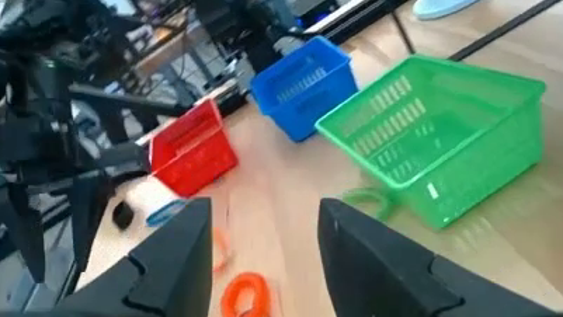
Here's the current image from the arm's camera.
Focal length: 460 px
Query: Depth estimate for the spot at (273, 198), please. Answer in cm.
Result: 47.5
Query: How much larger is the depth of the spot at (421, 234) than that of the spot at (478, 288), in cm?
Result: 26.1
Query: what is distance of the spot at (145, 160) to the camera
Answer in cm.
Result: 40.0
